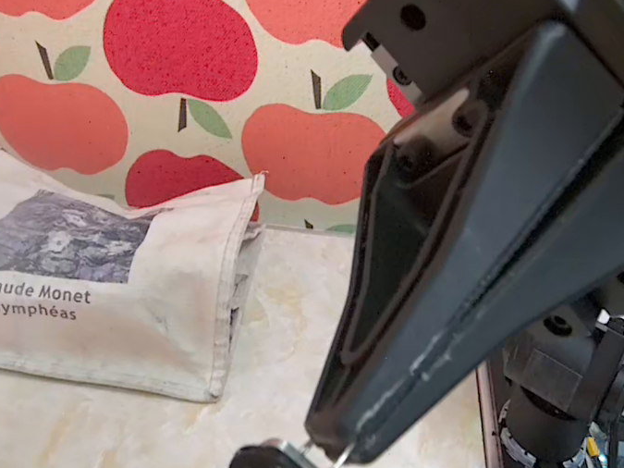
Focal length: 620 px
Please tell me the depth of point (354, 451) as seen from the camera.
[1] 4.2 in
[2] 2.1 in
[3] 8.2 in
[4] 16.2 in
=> [1]
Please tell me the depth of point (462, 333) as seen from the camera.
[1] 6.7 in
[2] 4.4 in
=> [2]
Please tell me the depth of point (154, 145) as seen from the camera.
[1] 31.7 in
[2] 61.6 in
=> [1]
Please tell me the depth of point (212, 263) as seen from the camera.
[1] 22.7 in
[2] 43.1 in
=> [1]
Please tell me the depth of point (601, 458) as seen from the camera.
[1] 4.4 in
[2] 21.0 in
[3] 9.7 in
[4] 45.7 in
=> [2]
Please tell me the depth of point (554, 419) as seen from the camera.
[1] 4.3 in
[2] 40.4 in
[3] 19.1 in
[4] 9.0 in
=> [3]
